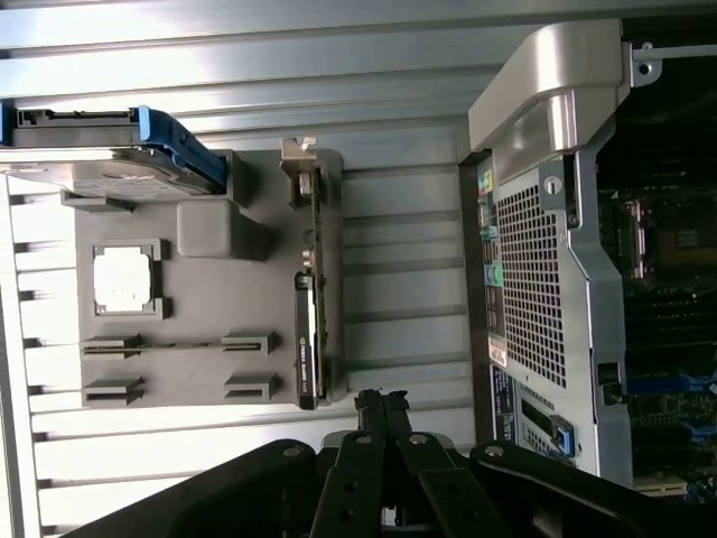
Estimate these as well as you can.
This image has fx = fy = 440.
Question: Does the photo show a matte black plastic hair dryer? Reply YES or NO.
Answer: NO

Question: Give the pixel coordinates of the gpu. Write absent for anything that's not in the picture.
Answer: (310, 308)

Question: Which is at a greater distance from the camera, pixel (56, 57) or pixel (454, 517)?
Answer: My answer is pixel (56, 57).

